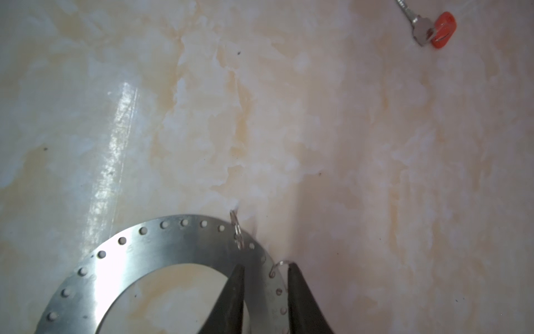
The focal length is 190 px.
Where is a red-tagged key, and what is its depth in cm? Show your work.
Location: (445, 22)
Edge pixels: (434, 24), (451, 36)
Apparent size = √((451 - 434)² + (36 - 24)²) = 21 px
Real size ≈ 2.2 cm
Depth = focal length × real size / apparent size = 190 × 2.2 / 21 = 19.9 cm
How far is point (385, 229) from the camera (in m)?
0.16
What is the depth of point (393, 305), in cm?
15.5
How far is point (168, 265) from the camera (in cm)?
11.3
